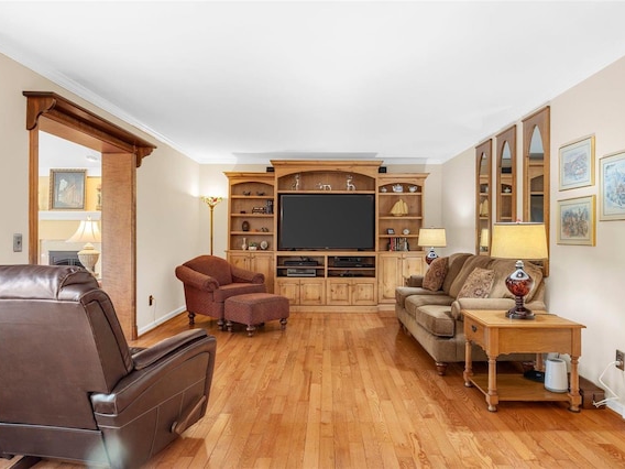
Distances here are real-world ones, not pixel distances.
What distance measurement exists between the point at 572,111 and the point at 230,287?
163 inches

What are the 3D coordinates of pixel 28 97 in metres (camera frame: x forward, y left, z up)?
(3.05, 2.02, 0.97)

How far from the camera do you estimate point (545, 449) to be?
7.67ft

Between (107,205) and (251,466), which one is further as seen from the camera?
(107,205)

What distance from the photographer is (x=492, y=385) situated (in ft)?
9.45

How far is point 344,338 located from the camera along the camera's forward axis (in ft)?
16.1

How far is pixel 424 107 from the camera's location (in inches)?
165

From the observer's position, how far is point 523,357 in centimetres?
357

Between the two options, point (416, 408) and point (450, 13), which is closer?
point (450, 13)

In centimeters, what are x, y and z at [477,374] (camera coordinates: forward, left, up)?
(348, -137, -117)

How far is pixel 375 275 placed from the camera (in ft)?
21.4

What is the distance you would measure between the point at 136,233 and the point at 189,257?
6.39ft

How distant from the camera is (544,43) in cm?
277

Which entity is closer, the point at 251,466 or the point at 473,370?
the point at 251,466

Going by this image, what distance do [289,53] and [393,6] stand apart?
0.87 meters

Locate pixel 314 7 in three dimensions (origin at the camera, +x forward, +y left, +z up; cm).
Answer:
(234, -1, 126)

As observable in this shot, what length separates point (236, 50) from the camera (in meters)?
2.90

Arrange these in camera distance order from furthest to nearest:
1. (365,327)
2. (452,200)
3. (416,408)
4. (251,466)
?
(452,200) > (365,327) > (416,408) > (251,466)

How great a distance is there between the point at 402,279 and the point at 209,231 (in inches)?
128

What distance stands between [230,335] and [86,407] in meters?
3.19

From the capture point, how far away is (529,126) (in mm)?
4025

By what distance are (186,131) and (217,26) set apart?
2852 millimetres

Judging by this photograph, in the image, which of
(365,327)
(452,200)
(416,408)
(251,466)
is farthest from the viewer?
(452,200)
